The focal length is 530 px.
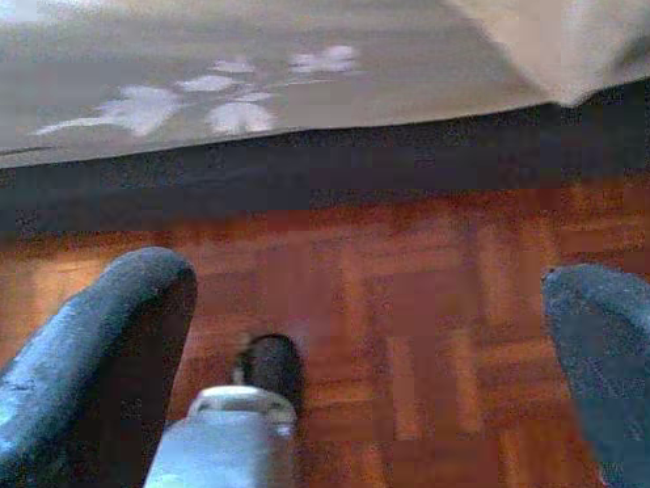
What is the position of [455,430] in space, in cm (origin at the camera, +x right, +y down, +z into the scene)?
(16.5, 23.5, 65.8)

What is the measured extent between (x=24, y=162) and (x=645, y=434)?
46.0 cm

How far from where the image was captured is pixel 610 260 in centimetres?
66.3

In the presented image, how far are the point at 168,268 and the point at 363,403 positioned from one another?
61.3 centimetres

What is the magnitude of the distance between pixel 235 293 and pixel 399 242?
8.63 inches

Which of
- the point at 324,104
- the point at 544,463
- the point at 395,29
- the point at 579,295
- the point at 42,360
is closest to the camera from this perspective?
the point at 42,360

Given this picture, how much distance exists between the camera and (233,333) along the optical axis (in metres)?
0.680

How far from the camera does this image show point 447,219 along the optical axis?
0.675m

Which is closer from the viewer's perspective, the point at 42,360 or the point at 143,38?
the point at 42,360

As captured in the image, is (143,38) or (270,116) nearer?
(143,38)

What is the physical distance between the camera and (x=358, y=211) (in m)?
0.679

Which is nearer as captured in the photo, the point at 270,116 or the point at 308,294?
the point at 270,116

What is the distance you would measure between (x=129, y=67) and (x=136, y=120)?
0.211 ft

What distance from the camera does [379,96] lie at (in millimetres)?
370

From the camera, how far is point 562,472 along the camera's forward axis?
0.650 meters

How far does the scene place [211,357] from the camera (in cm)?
68.1

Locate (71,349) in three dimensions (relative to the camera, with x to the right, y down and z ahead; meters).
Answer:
(-0.030, 0.013, 0.064)

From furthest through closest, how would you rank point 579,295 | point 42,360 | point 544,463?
point 544,463 > point 579,295 > point 42,360

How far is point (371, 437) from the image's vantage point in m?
0.663

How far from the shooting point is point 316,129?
425mm

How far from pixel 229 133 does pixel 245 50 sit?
11.7 cm

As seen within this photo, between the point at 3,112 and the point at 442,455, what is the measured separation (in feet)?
1.922

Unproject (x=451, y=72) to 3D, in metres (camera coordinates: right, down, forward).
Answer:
(0.082, -0.110, 0.338)
